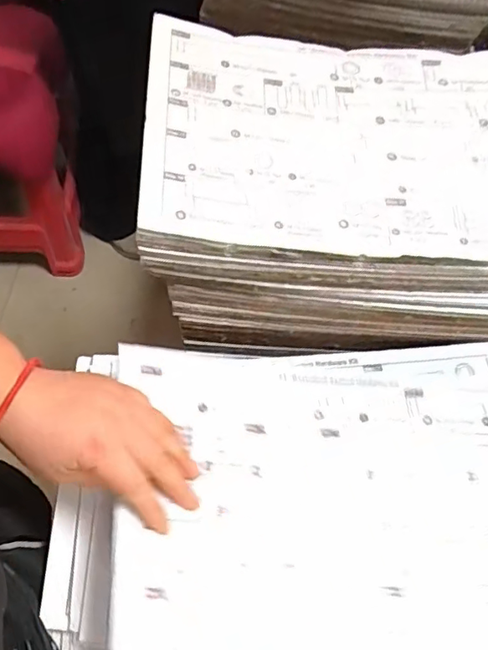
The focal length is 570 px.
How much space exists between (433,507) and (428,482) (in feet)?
0.07

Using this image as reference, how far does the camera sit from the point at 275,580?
0.41m

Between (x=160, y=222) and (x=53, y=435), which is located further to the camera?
(x=160, y=222)

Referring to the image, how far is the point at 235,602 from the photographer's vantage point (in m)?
0.39

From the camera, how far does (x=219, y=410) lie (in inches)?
18.03

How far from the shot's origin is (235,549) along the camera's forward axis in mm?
408

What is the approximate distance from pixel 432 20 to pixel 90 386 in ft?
2.59

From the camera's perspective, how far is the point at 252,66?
564mm

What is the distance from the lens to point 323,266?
496 mm

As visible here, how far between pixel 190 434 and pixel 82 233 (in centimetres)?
124.7

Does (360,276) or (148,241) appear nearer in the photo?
(148,241)

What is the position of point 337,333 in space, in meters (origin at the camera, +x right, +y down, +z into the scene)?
(0.088, 0.012, 0.576)

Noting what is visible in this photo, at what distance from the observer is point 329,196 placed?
0.51 metres

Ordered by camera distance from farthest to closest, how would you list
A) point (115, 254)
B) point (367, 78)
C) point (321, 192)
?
point (115, 254) > point (367, 78) > point (321, 192)

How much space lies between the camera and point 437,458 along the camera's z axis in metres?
0.51

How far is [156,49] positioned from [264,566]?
447 millimetres

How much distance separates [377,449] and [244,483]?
12.6cm

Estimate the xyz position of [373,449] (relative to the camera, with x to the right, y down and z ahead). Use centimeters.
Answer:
(10.7, 10.7, 49.1)

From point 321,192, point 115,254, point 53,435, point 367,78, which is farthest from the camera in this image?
point 115,254

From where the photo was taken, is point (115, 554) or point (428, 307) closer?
point (115, 554)

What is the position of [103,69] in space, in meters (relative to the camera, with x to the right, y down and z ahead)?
(-0.297, -0.521, 1.220)

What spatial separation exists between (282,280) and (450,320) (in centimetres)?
16.7

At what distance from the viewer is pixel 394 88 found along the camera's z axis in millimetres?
582
